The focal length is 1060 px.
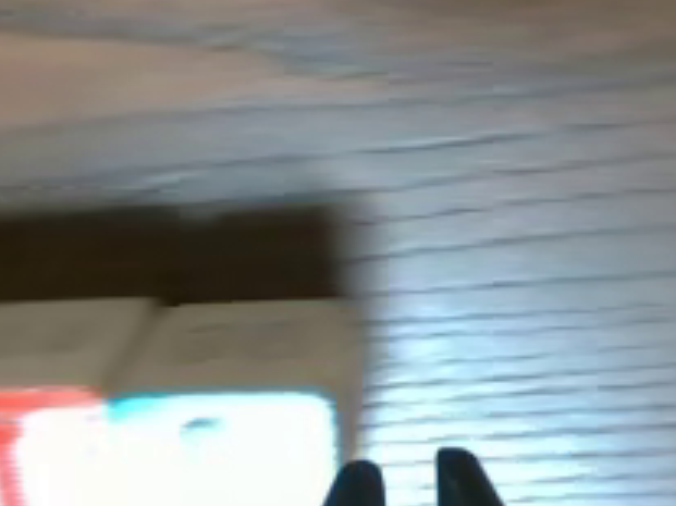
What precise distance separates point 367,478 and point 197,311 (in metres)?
0.081

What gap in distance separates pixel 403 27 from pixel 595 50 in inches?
1.09

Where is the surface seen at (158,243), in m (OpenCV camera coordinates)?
(-0.028, -0.002, 0.167)

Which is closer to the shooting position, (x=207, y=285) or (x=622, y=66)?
(x=622, y=66)

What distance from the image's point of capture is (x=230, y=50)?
0.507ft

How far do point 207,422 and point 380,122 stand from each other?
0.162 ft

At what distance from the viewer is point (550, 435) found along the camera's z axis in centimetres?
17.0

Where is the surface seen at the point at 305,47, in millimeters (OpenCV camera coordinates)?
(-5, -30, 153)

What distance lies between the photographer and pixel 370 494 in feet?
0.287

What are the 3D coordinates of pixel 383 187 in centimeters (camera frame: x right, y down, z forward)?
(0.7, -1.0, 15.9)

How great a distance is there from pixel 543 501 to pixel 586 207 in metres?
0.050

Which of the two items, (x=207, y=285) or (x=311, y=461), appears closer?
(x=311, y=461)

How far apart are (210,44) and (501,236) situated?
52 millimetres

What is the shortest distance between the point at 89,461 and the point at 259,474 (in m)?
0.023

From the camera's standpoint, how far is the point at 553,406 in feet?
0.551

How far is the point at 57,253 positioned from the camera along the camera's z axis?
17.0cm

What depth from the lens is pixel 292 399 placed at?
14.0 centimetres

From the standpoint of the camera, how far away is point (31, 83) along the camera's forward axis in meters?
0.160

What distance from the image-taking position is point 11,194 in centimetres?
16.7

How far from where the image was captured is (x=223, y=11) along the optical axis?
153 mm
